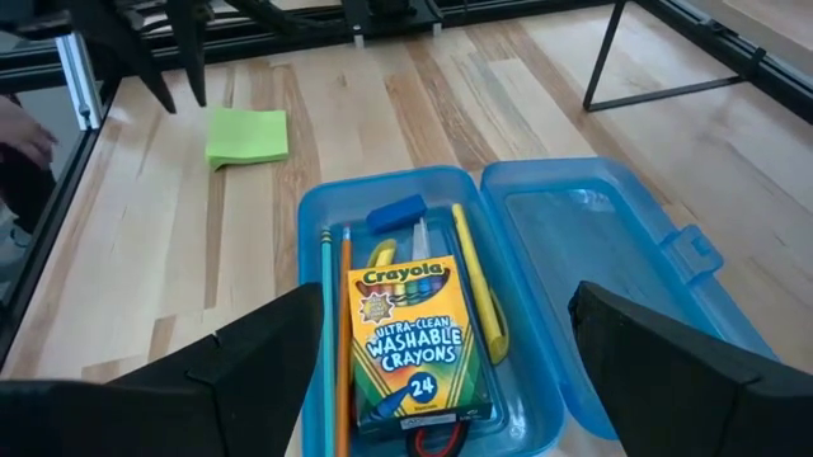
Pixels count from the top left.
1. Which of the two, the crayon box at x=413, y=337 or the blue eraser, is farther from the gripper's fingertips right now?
blue eraser
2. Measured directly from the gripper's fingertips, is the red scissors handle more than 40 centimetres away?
No
